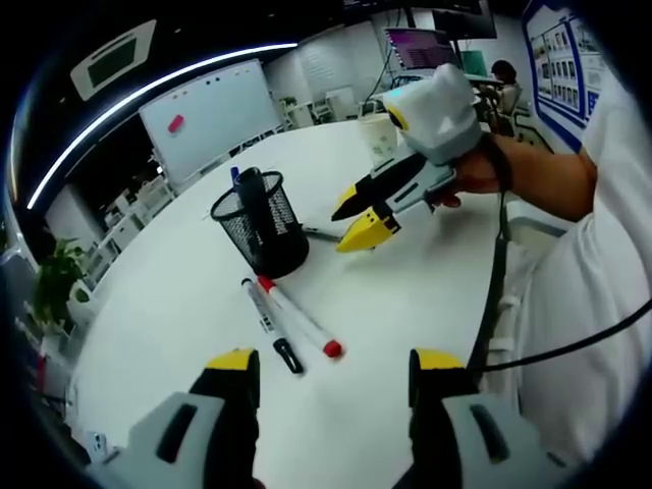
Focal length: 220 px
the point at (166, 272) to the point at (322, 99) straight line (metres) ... 5.070
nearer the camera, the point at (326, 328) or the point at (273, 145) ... point at (326, 328)
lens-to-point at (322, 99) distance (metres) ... 4.063
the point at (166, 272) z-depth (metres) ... 0.348
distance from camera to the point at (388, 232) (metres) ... 0.197
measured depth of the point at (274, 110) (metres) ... 1.281
